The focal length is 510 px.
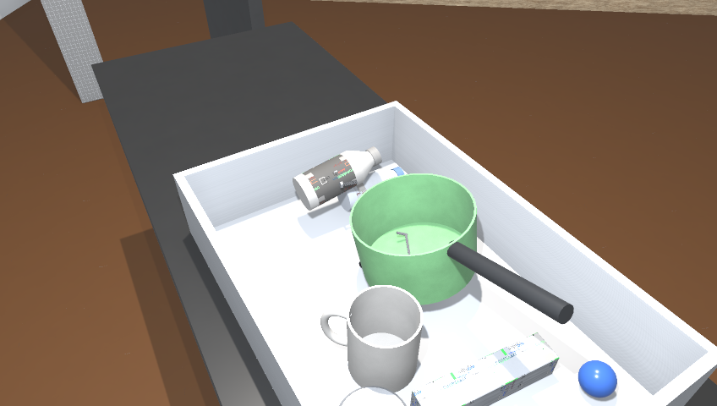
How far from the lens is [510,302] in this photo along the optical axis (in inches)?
28.67

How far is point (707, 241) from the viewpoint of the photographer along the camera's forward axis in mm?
1856

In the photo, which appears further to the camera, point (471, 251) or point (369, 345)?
point (471, 251)

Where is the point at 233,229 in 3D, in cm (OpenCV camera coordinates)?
(-20.3, 4.3, 83.8)

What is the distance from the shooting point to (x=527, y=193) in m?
2.056

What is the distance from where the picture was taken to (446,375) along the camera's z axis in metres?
0.601

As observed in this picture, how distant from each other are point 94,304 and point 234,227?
107.0 centimetres

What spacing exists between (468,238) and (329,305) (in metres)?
0.219

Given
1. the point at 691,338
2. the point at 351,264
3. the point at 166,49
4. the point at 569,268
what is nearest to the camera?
the point at 691,338

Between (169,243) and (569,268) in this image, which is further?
(169,243)

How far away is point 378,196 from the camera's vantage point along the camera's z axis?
760mm

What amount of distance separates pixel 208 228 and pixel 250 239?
15.2 centimetres

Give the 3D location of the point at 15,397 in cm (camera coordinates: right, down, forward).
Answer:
(-94.1, 53.3, 141.4)

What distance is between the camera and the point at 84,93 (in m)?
2.547

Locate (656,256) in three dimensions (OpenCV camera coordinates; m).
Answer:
(1.042, 0.188, 1.801)

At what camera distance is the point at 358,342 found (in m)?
0.574

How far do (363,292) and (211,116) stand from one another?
0.648 metres

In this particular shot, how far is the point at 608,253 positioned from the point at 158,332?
152.4 centimetres

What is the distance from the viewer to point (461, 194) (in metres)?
0.723

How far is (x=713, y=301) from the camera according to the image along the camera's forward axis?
1.656 metres

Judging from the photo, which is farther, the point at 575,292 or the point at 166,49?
the point at 166,49

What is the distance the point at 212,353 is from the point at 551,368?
16.87 inches

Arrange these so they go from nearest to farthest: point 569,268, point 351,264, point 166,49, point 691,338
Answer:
point 691,338, point 569,268, point 351,264, point 166,49
